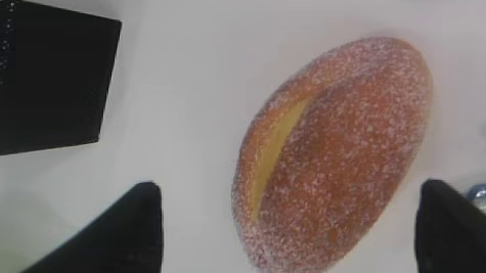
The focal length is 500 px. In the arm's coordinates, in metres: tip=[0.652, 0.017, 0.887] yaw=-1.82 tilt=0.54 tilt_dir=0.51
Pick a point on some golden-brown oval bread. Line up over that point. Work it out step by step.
Golden-brown oval bread: at (332, 144)
Where the gripper would land: (353, 177)
Error right in the picture ≈ -0.008 m
Error up in the picture ≈ 0.011 m
Picture right, in the arm's axes = (cos(yaw), sin(yaw)) = (cos(-1.82), sin(-1.82)) = (-0.247, -0.969)
Picture up, in the arm's axes = (-sin(yaw), cos(yaw)) = (0.969, -0.247)
Move = error right * picture right + error up * picture up = -0.008 * (-0.247, -0.969) + 0.011 * (0.969, -0.247) = (0.013, 0.005) m
Goal = tip + move = (0.652, 0.017) + (0.013, 0.005) = (0.665, 0.022) m
Length of the move = sqrt(0.013^2 + 0.005^2) = 0.014 m
Lined up before the move (within 0.02 m)? 0.014 < 0.02, so yes
